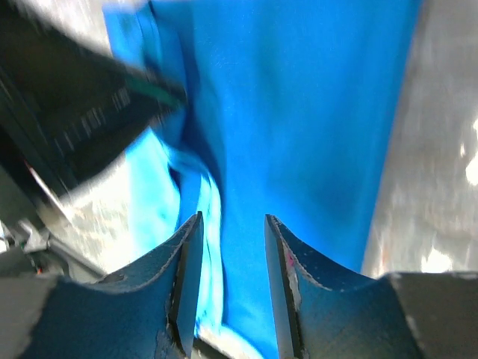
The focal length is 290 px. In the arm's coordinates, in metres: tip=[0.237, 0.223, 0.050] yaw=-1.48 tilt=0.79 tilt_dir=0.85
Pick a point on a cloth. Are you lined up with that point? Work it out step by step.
Cloth: at (291, 81)
Where the gripper would land if lowered straight down: (269, 198)
Gap right in the picture ~ 0.013 m
Gap up in the picture ~ 0.067 m
Picture right, in the arm's axes = (cos(yaw), sin(yaw)) = (cos(-1.48), sin(-1.48)) = (0.091, -0.996)
Picture up, in the arm's axes = (-sin(yaw), cos(yaw)) = (0.996, 0.091)
Move = gap right * picture right + gap up * picture up = 0.013 * (0.091, -0.996) + 0.067 * (0.996, 0.091) = (0.068, -0.007) m
Goal = tip + move = (0.237, 0.223) + (0.068, -0.007) = (0.305, 0.216) m
Length of the move = sqrt(0.068**2 + (-0.007)**2) = 0.068 m
Lined up (within 0.02 m)? 0.068 >= 0.02, so no
